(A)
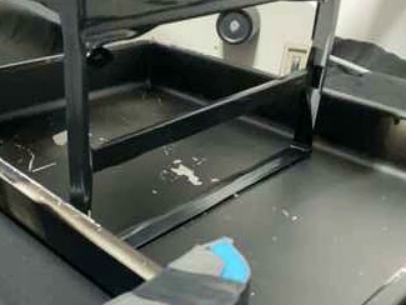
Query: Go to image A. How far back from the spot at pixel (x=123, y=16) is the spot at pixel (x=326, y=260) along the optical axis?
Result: That's about 75mm.
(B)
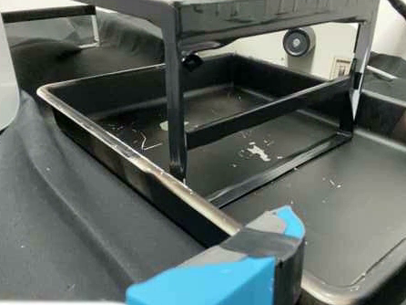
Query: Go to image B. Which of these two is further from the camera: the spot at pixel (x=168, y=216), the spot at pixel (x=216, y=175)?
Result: I think the spot at pixel (x=216, y=175).
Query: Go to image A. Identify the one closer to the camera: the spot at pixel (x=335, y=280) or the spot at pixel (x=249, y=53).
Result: The spot at pixel (x=335, y=280), by the look of it.
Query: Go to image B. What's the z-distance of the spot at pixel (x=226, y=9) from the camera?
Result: That's 254mm.
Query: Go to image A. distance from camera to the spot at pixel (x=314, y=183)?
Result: I'd say 424mm.
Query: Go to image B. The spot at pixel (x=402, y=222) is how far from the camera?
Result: 308mm.
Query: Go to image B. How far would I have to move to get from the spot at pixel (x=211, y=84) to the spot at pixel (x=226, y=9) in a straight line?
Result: About 326mm apart.
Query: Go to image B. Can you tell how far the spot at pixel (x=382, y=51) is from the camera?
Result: 699mm from the camera.
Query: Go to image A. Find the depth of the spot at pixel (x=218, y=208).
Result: 379mm from the camera.
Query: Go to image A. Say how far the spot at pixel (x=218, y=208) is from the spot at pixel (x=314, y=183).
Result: 85mm
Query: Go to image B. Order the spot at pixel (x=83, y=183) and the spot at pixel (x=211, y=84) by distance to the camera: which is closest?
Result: The spot at pixel (x=83, y=183) sits closer.
